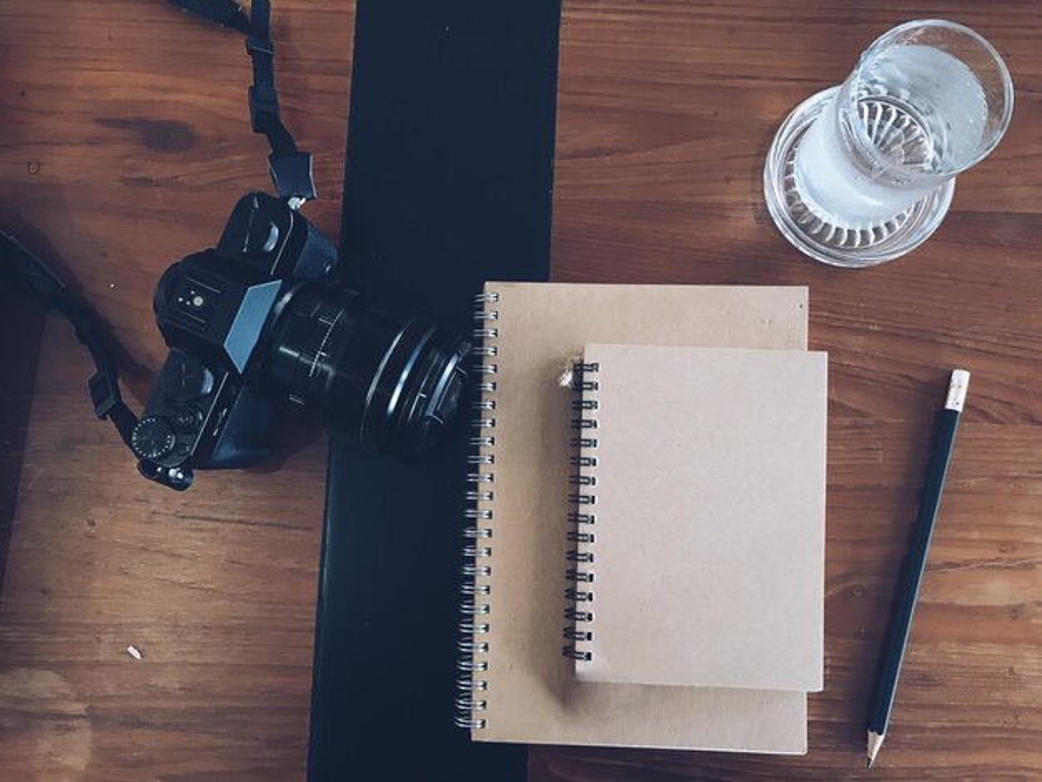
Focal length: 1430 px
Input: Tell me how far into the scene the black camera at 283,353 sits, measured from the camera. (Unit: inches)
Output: About 24.0in.
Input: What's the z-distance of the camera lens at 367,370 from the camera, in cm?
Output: About 60.3cm.
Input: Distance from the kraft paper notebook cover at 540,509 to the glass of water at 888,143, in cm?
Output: About 22.3cm.
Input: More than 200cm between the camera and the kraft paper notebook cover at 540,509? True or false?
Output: False.
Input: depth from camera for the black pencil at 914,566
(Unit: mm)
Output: About 626mm.
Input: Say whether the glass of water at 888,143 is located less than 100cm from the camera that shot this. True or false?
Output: True.
